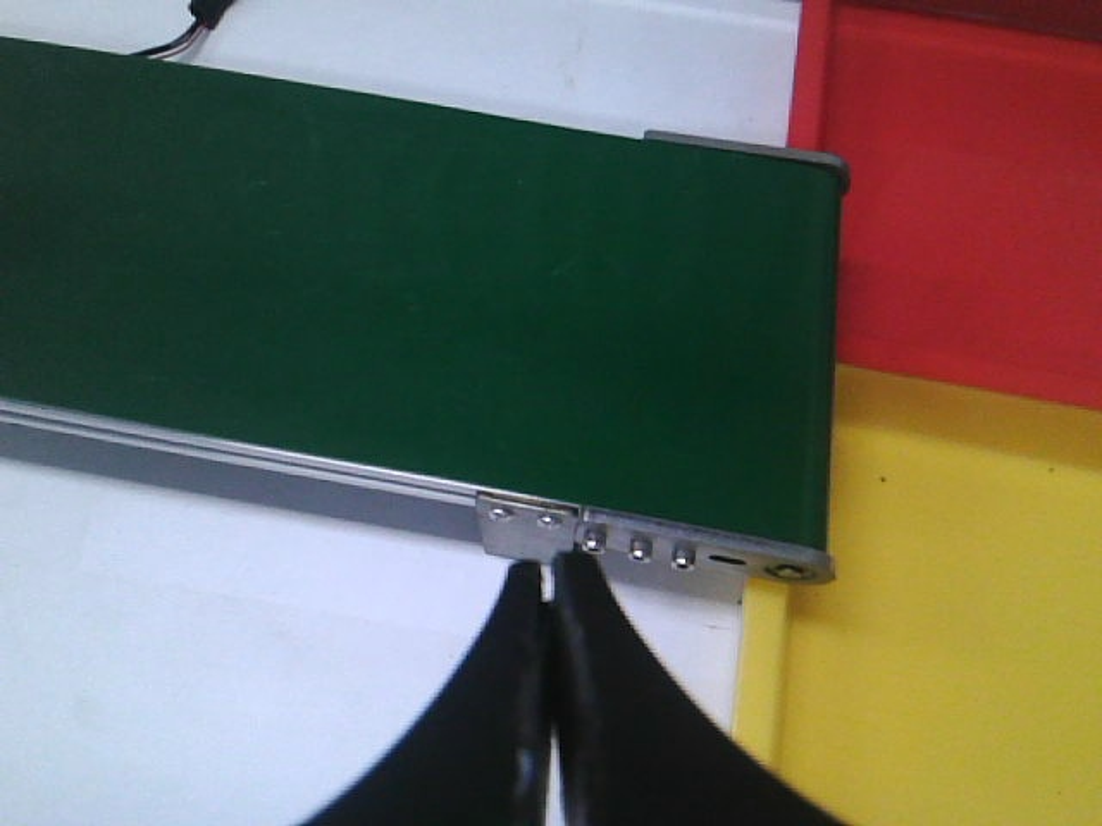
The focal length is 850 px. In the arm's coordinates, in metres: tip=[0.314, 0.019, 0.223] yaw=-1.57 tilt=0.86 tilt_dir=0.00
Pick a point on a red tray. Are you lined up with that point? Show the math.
Red tray: at (966, 121)
Where the gripper would land if it went straight down: (568, 767)
Offset right in the image ≈ 0.203 m
Offset up in the image ≈ 0.292 m
Image right, in the arm's axes = (cos(yaw), sin(yaw)) = (cos(-1.57), sin(-1.57)) = (0.001, -1.000)
Image up, in the arm's axes = (-sin(yaw), cos(yaw)) = (1.000, 0.001)
Move = offset right × image right + offset up × image up = 0.203 × (0.001, -1.000) + 0.292 × (1.000, 0.001) = (0.292, -0.203) m
Goal = tip + move = (0.314, 0.019) + (0.292, -0.203) = (0.606, -0.184) m
Length of the move = √(0.292² + (-0.203)²) = 0.356 m
Lined up (within 0.02 m)? 0.356 ≥ 0.02, so no
